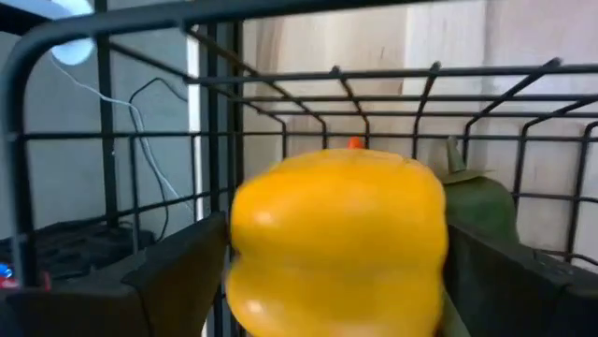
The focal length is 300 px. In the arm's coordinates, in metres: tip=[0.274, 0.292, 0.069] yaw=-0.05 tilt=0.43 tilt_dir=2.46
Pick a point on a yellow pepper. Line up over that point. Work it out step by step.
Yellow pepper: pixel (338, 245)
Going straight down, the gripper lands at: (329, 224)
Gap right in the picture ≈ 0.009 m
Gap up in the picture ≈ 0.000 m
Picture right, in the arm's axes = (cos(yaw), sin(yaw)) = (cos(-0.05), sin(-0.05)) = (0.999, -0.050)
Picture up, in the arm's axes = (-sin(yaw), cos(yaw)) = (0.050, 0.999)
Move = gap right · picture right + gap up · picture up = 0.009 · (0.999, -0.050) + 0.000 · (0.050, 0.999) = (0.009, 0.000) m
New position = tip + move = (0.274, 0.292) + (0.009, 0.000) = (0.283, 0.292) m
Distance to move = √(0.009² + 0.000²) = 0.009 m
Lined up to begin with (within 0.02 m)? 0.009 < 0.02, so yes
